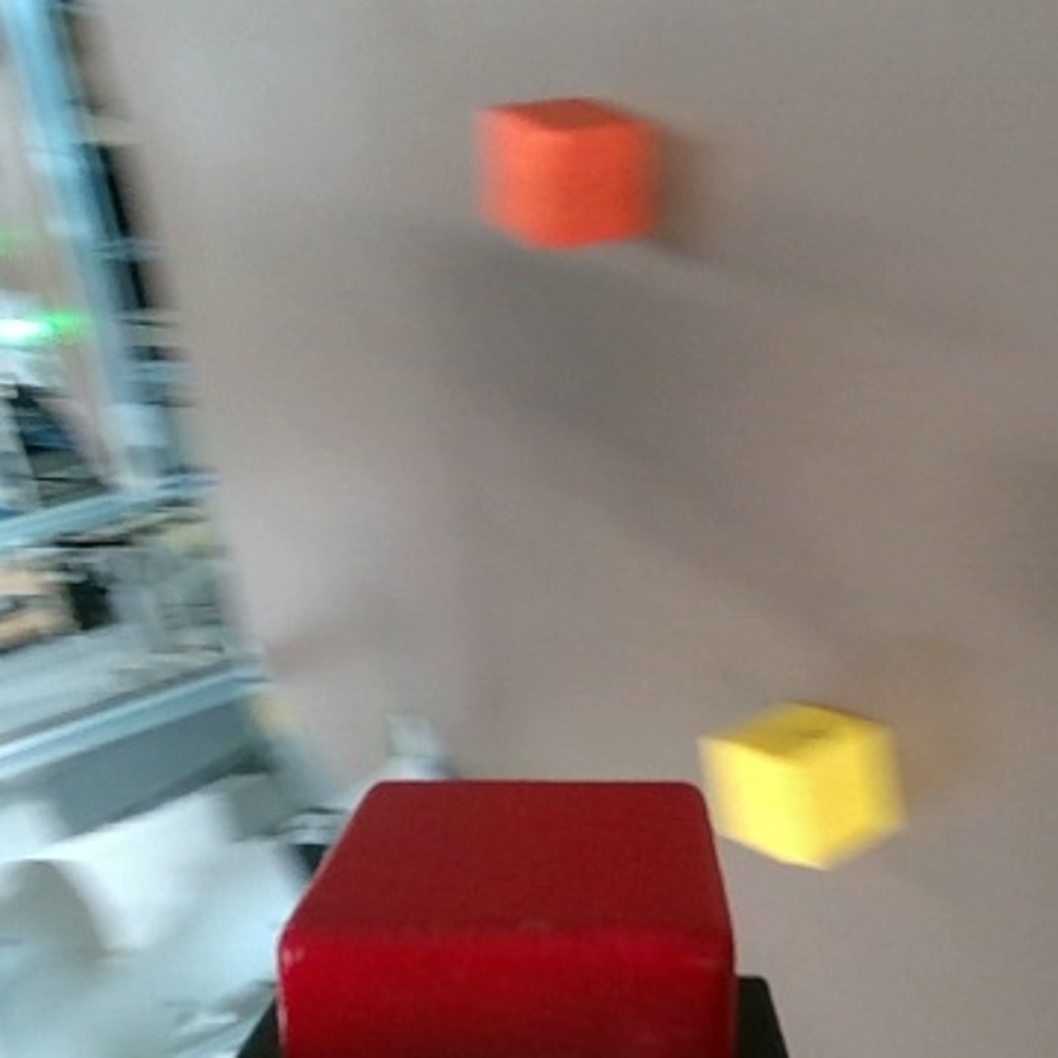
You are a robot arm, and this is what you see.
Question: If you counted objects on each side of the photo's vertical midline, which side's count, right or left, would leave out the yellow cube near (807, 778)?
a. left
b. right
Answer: a

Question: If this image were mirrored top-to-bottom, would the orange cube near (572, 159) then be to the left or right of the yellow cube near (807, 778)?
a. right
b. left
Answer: b

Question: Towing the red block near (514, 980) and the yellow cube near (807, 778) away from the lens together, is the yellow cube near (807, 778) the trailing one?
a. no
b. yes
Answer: a

